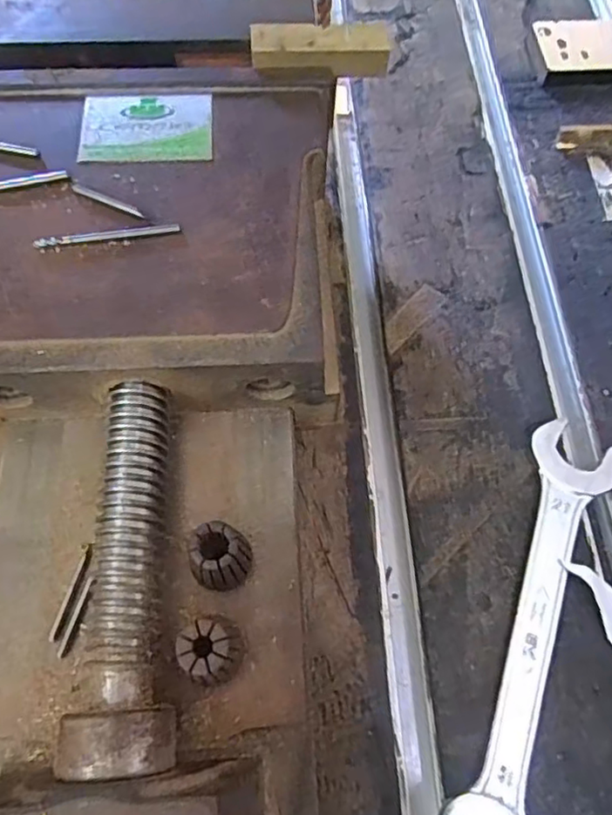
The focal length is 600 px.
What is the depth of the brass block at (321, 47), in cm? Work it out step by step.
Edge pixels: (250, 50), (392, 50)
Actual size ≈ 5.7 cm
Size in pixels = 392 - 250 = 142 px
Distance from the camera = focal length · actual size / size in pixels = 600 · 5.7 / 142 = 24.1 cm
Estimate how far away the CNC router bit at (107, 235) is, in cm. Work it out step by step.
Edge pixels: (33, 246), (181, 227)
Actual size ≈ 5.2 cm
Size in pixels = √((181 - 33)² + (246 - 227)²) = 149 px
Distance from the camera = focal length · actual size / size in pixels = 600 · 5.2 / 149 = 20.9 cm
